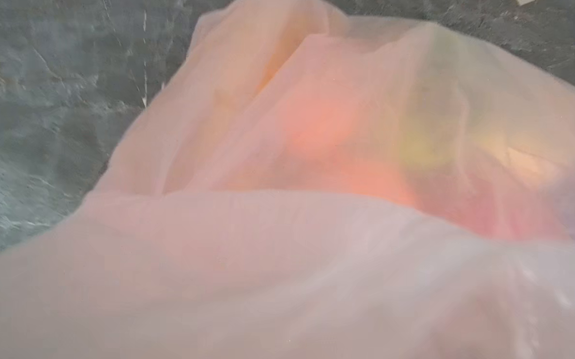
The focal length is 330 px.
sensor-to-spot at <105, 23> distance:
16.1 cm
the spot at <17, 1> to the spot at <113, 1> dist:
4.5 cm
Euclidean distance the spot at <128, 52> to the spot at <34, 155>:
6.9 cm
